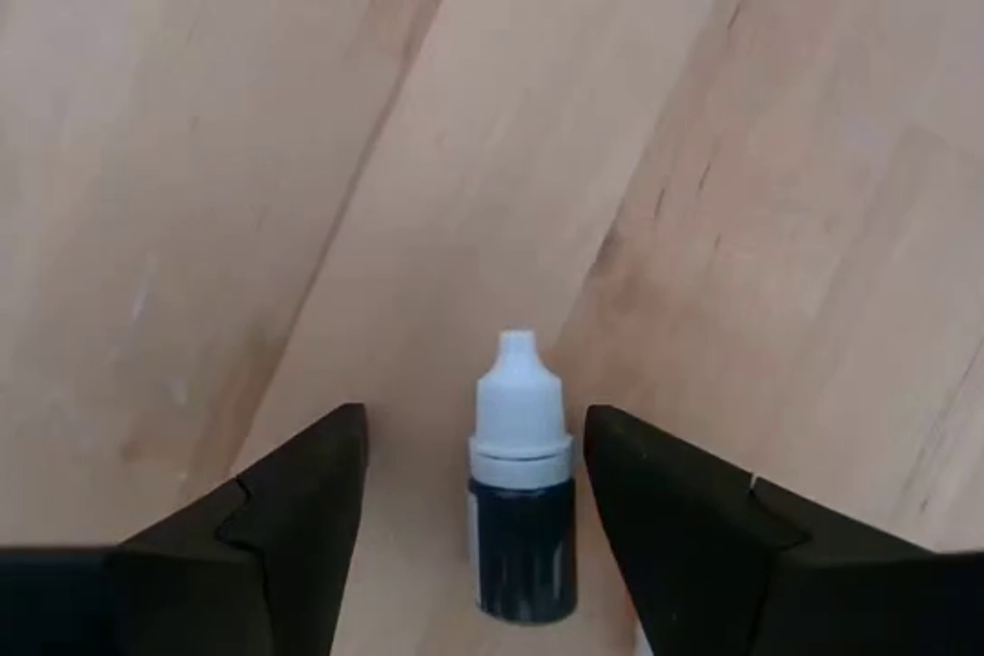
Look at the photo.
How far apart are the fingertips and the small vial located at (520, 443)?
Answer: 0.5 inches
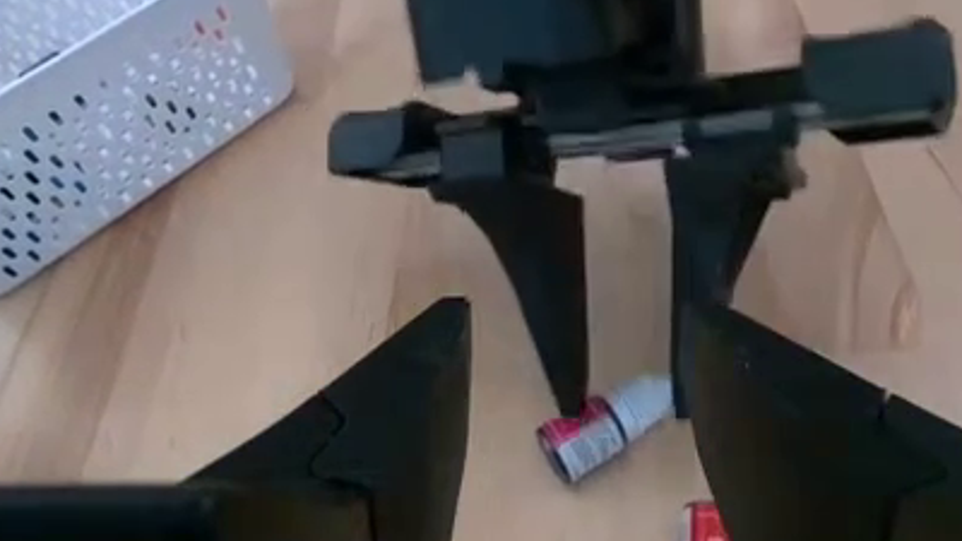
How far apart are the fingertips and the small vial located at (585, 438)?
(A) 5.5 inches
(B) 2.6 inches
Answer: A
